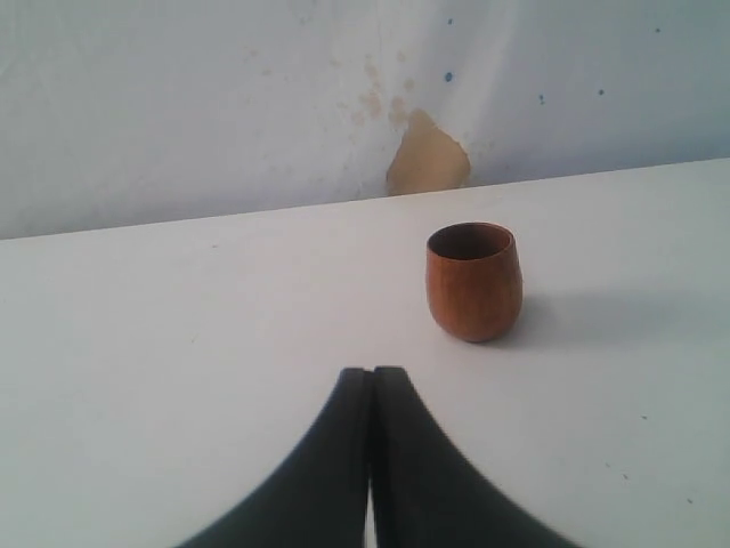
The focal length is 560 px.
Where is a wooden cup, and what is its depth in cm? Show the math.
Pixel: (475, 281)
Opposite edges: (473, 223), (473, 341)
Size in pixels = 341 - 223 = 118 px
Actual size ≈ 9.4 cm
Distance from the camera = focal length * actual size / size in pixels = 560 * 9.4 / 118 = 44.6 cm
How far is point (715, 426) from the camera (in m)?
0.337
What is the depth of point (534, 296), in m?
0.486
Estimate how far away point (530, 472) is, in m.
0.325
